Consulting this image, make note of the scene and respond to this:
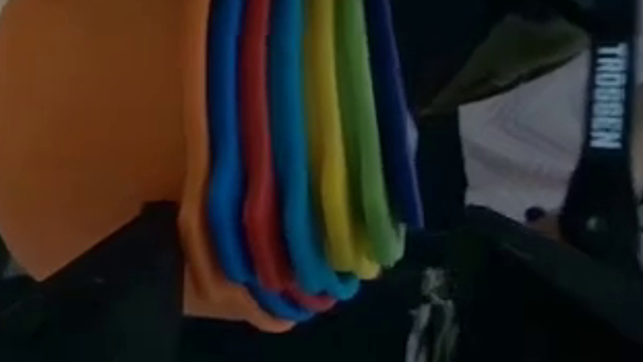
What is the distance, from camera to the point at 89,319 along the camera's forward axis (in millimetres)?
65

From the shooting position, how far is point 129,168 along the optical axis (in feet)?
0.373

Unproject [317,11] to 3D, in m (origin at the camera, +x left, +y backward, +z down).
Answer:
(0.001, -0.110, -0.028)

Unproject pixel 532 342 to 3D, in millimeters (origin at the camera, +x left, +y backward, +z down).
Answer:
(-25, -84, 19)

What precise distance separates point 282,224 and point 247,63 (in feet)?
0.088

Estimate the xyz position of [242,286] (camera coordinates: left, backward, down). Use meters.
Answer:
(0.013, -0.110, 0.017)

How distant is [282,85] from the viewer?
0.108 metres

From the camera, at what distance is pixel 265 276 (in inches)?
4.33

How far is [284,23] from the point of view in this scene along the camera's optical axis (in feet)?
0.357

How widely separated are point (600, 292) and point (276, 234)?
0.050 meters

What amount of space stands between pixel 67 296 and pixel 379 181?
5.9 cm

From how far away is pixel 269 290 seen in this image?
4.38 inches

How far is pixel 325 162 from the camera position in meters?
0.110

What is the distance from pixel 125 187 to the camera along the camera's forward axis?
0.115 metres

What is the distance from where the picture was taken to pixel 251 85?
10.7cm
